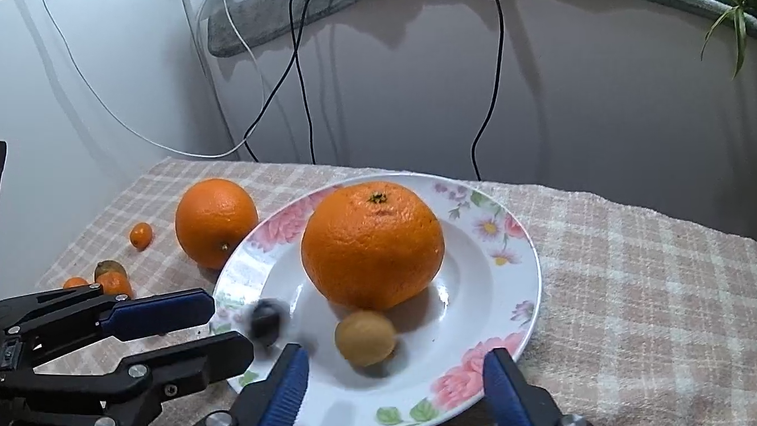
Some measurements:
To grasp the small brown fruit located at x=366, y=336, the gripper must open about 2.7 centimeters.
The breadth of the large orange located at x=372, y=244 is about 7.1 centimeters.
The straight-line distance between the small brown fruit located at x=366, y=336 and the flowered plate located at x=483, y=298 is 6.4 centimeters.
